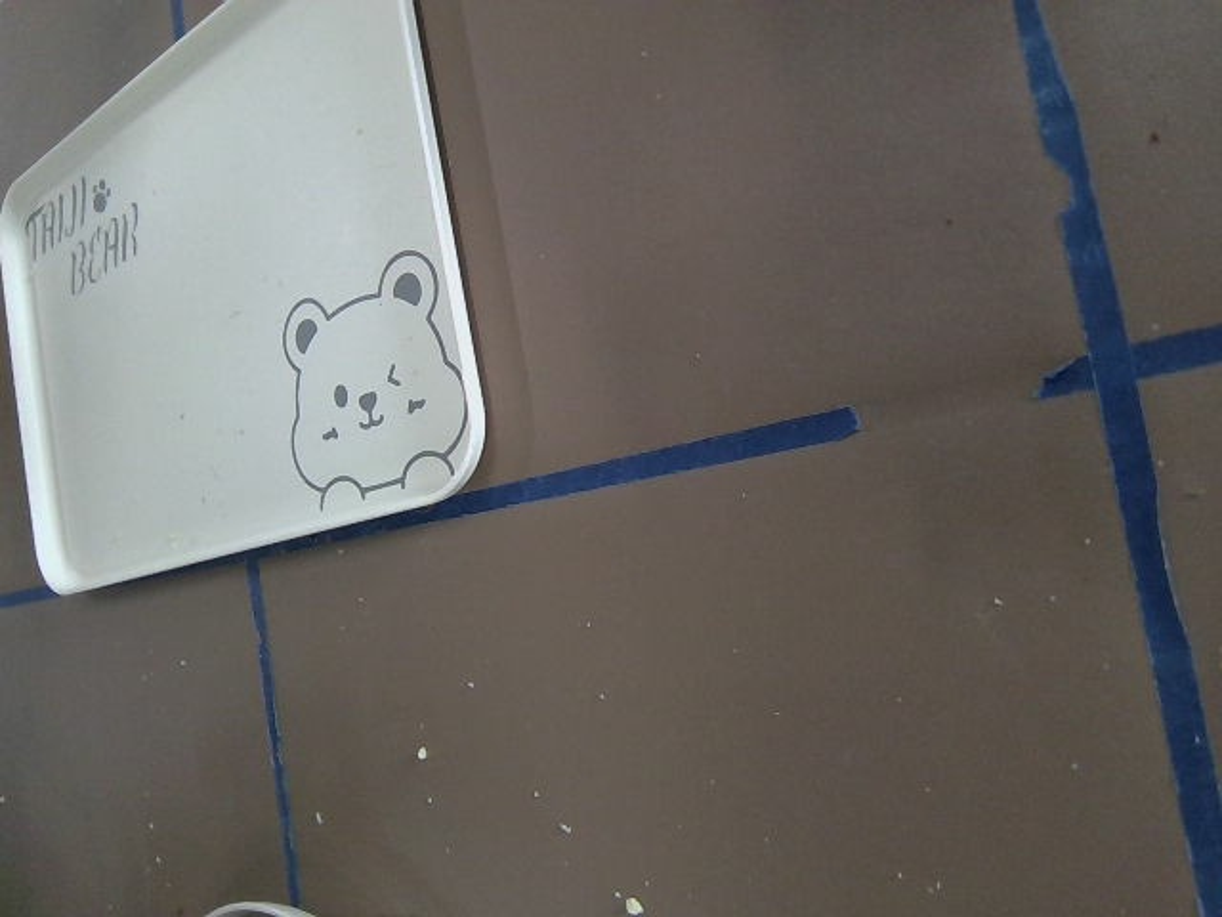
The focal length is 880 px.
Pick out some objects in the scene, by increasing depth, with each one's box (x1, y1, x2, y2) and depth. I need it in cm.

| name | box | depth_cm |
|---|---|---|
| blue tape strip | [1039, 325, 1222, 399] | 23.2 |
| blue tape strip | [1014, 0, 1222, 917] | 24.1 |
| blue tape strip | [252, 407, 861, 556] | 28.8 |
| white bear tray | [0, 0, 485, 592] | 45.6 |

